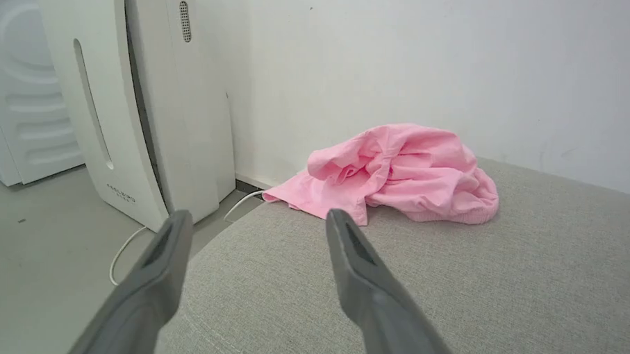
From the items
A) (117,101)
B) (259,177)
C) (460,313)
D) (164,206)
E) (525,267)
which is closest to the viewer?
(460,313)

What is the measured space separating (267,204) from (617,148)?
1.905 feet

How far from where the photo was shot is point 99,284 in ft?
2.518

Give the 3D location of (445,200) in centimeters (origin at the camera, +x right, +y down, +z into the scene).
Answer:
(12.1, 2.2, 34.3)

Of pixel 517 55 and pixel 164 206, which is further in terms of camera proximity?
pixel 164 206

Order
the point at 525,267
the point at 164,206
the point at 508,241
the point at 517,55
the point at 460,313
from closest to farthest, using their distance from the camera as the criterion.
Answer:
the point at 460,313, the point at 525,267, the point at 508,241, the point at 517,55, the point at 164,206

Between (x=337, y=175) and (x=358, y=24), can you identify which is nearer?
(x=337, y=175)

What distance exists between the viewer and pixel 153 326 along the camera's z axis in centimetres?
6.8

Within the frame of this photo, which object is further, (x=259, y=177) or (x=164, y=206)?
(x=259, y=177)

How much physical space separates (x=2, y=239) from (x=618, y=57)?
4.770 feet

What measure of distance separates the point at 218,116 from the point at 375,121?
0.450 meters

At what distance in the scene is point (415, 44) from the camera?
2.292 ft

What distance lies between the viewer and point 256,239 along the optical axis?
14.99 inches

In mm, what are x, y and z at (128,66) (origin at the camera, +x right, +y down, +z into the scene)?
(-385, -227, 654)

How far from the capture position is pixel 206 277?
34.5 cm

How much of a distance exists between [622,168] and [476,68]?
11.19 inches

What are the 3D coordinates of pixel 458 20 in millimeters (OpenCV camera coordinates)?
(255, -283, 644)

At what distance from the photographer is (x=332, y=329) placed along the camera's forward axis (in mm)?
280

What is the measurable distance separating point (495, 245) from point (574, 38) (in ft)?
1.410

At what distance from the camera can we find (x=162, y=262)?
0.075m

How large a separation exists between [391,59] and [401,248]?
50.6 centimetres

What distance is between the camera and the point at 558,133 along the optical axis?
2.093 ft

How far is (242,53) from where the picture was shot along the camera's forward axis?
0.939 metres
